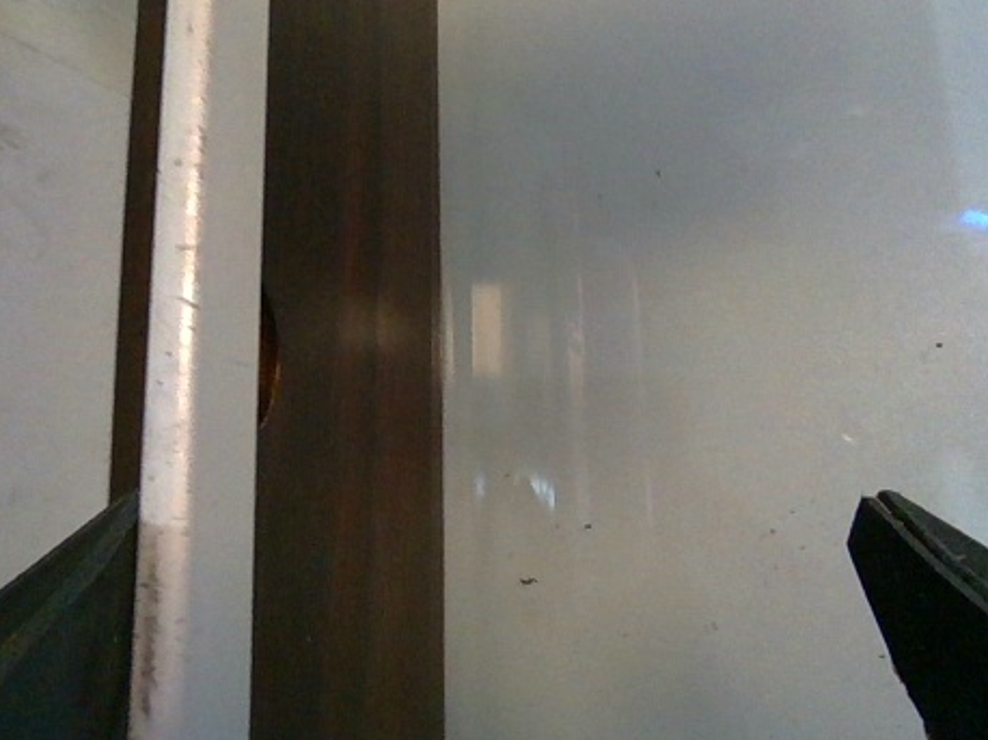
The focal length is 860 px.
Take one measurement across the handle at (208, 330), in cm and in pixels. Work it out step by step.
Physical size ≈ 1.4 cm
Endpoints: (148, 327), (258, 334)
Size in pixels = sqrt((258 - 148)^2 + (334 - 327)^2) = 110 px
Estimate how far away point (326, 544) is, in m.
0.186
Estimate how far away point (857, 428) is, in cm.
22.2
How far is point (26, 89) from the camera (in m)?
0.114
